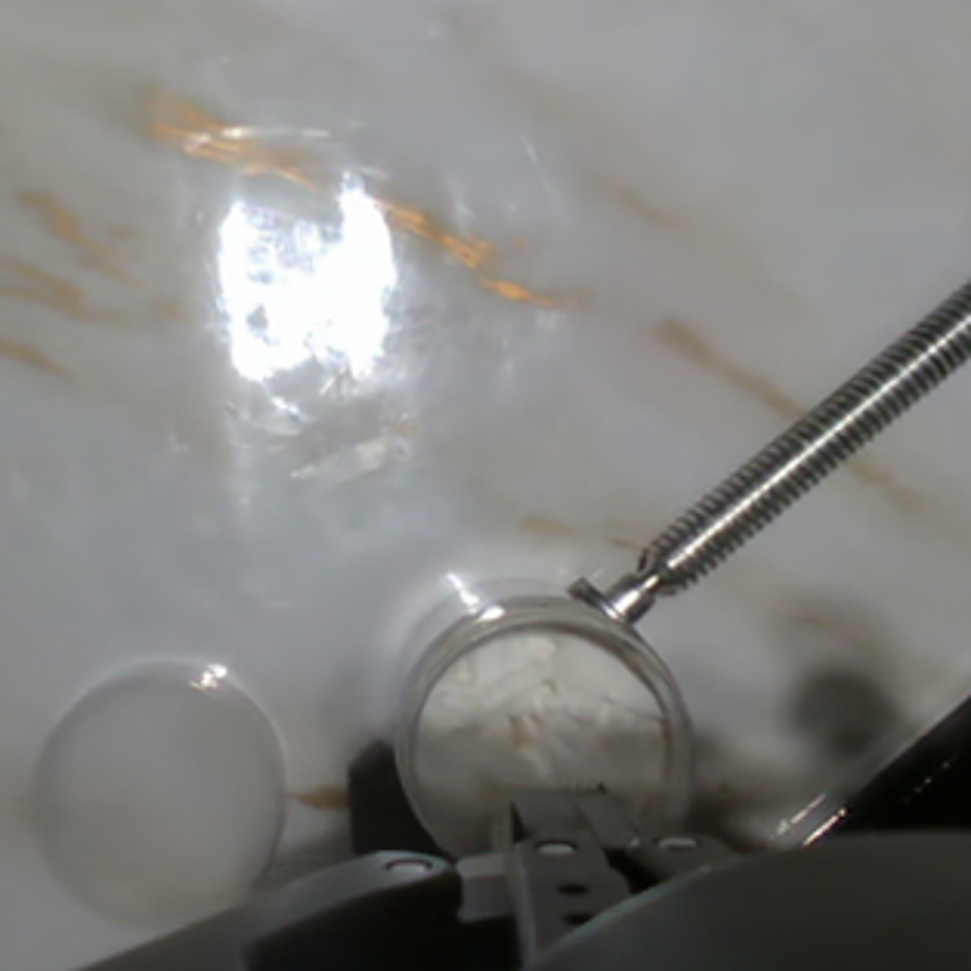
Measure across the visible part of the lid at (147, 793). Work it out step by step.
True size: about 6.7 cm
Opposite edges: (35, 816), (281, 767)
Size in pixels = sqrt((281 - 35)^2 + (816 - 767)^2) = 251 px
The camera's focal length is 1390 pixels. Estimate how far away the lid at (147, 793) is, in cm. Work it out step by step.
Depth = focal length * true size / size in pixels = 1390 * 6.7 / 251 = 37.1 cm
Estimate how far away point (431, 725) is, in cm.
31.6
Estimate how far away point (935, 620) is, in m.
0.37
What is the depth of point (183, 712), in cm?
37.6
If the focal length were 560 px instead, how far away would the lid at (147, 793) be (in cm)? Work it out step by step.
Depth = focal length * true size / size in pixels = 560 * 6.7 / 251 = 14.9 cm
